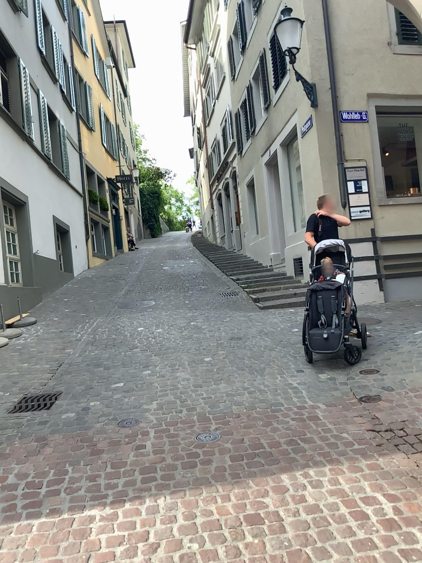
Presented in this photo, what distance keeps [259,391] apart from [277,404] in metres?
0.30

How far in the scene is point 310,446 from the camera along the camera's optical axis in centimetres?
308

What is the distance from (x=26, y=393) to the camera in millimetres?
4559

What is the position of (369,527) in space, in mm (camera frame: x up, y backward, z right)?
(-1192, -2213, 752)

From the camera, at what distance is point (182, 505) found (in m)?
2.49

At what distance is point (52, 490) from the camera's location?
107 inches

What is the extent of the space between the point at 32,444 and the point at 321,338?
9.23ft

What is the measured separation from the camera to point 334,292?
4918 mm

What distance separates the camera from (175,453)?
3.08 meters

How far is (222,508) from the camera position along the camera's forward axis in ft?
8.04

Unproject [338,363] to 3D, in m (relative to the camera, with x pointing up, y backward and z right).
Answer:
(-0.88, -4.69, 1.29)

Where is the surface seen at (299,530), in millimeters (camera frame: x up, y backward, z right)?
(-1214, -2234, 424)

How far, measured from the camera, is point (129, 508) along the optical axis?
2.50 meters

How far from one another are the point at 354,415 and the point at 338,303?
5.30 feet

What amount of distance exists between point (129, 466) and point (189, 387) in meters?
1.42

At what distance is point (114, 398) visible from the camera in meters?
4.21

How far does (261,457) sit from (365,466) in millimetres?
620
